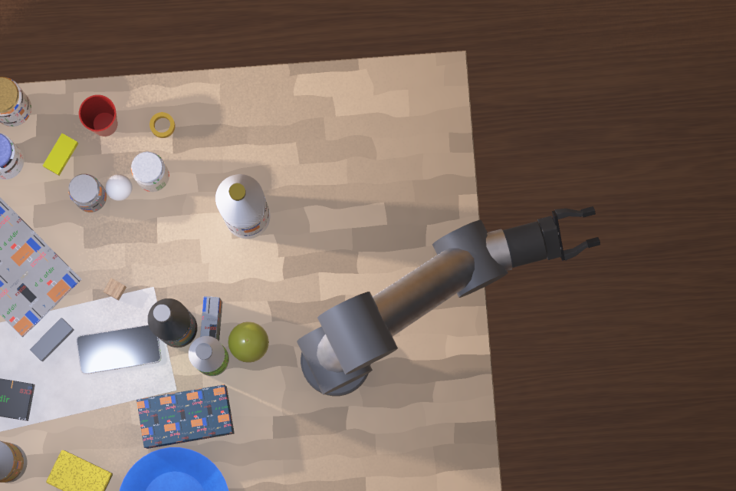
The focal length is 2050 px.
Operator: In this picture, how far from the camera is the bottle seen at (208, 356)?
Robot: About 3.73 metres
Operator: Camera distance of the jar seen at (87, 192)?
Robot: About 3.87 metres
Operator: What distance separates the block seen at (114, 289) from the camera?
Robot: About 3.92 metres
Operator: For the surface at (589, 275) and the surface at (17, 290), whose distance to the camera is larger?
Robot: The surface at (589, 275)
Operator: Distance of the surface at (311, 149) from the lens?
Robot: About 3.98 metres
